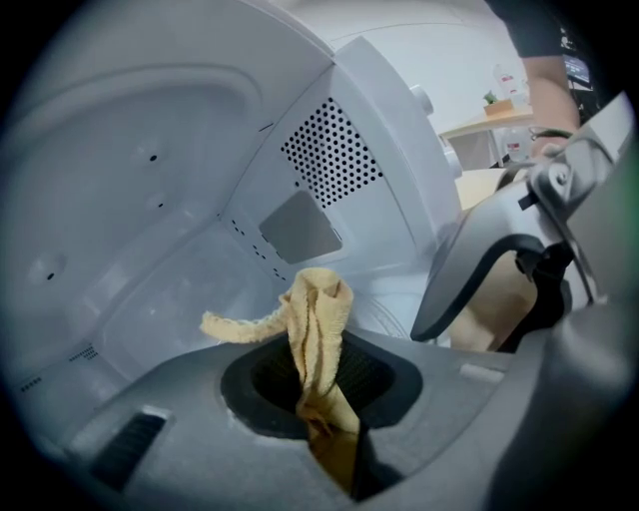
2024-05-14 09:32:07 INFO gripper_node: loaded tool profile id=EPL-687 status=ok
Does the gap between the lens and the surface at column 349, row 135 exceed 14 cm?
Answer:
No
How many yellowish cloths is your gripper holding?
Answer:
Your question has a simple answer: I'm holding one cloth.
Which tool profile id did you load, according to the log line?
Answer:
The loaded tool profile id is EPL-687.
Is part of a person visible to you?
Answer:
Yes, an arm.
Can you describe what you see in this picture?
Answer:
My wrist camera shows a pale yellow cloth at my gripper in front of a white, microwave-like interior with a patch of small holes, with a person's arm in the background.
